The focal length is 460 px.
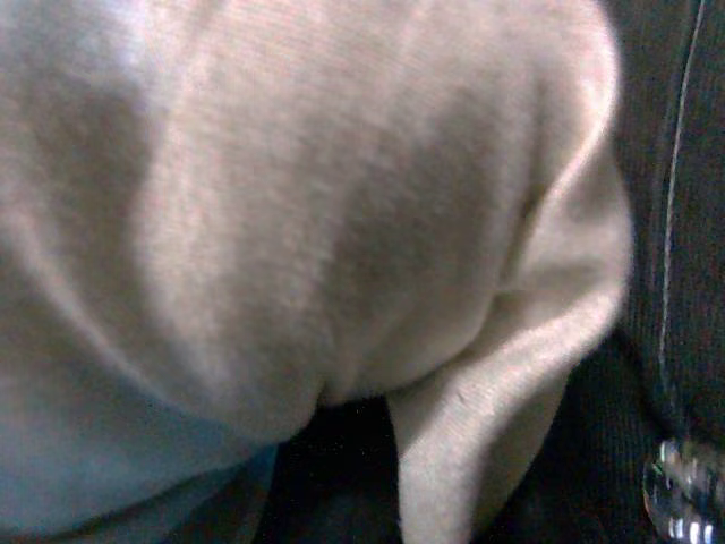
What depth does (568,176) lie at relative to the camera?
0.060 m

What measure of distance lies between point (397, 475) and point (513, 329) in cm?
2.6

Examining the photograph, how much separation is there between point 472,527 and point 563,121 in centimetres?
5.5

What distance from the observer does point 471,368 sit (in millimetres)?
63

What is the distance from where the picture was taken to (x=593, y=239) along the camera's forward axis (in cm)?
6.1

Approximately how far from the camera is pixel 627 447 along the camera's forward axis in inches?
2.90

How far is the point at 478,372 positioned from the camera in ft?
0.203

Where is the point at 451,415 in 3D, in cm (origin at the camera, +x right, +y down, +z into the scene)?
(1.2, 2.0, 6.2)

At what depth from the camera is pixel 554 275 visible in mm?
61

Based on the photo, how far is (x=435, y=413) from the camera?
0.207ft

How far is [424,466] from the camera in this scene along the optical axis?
0.206ft

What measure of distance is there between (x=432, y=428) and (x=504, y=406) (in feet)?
0.034

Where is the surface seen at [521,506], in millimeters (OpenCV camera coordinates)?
(21, 32, 63)

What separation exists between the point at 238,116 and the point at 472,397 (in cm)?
4.6

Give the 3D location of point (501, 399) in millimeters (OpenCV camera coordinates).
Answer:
(18, 17, 59)

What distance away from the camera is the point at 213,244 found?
57mm
